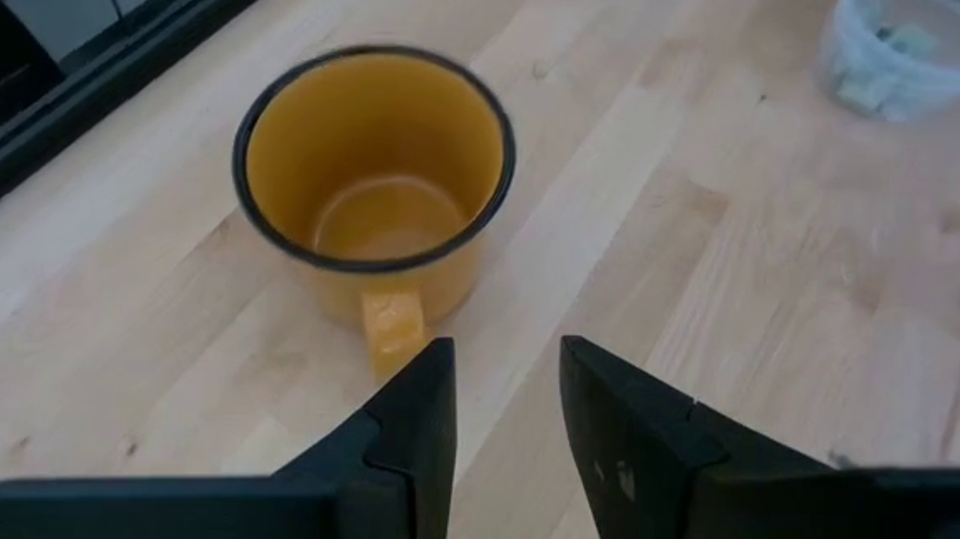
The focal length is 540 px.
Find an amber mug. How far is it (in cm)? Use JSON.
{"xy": [376, 151], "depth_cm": 29.1}
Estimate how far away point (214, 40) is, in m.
0.37
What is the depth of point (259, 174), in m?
0.23
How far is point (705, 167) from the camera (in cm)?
33.8
